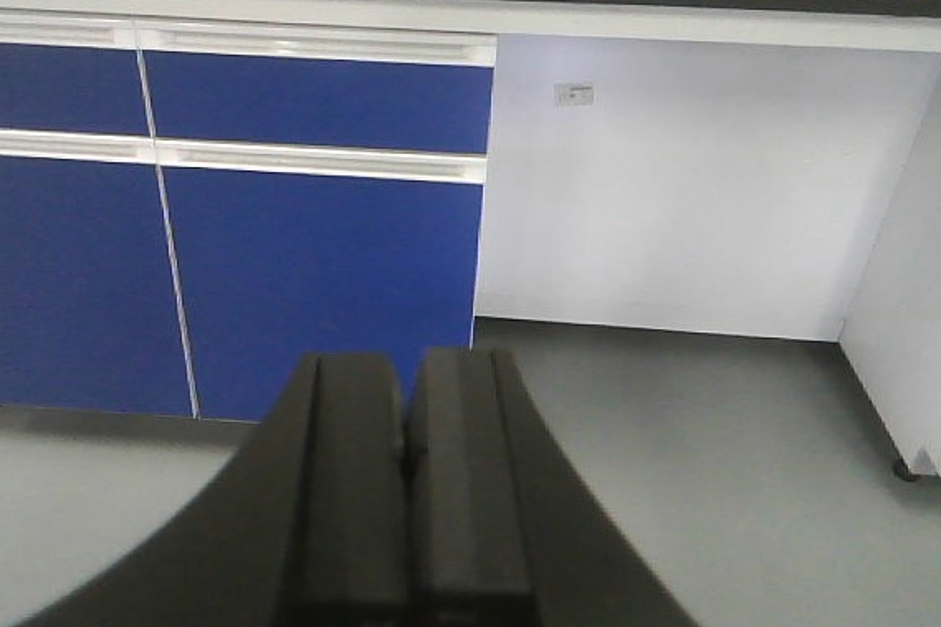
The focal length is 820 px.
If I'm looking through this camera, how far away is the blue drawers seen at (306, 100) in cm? about 91.7 cm
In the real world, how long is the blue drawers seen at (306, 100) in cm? about 37.9 cm
